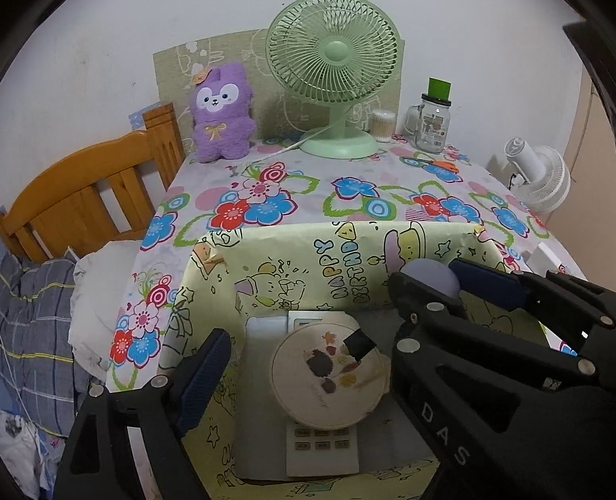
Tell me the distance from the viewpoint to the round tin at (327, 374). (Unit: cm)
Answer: 13.3 centimetres
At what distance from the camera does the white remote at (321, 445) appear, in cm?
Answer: 10.8 centimetres
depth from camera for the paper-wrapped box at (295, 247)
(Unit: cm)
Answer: 14.4 centimetres
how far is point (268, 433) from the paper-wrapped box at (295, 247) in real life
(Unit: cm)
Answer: 12.5 centimetres
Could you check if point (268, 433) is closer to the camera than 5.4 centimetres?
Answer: nope
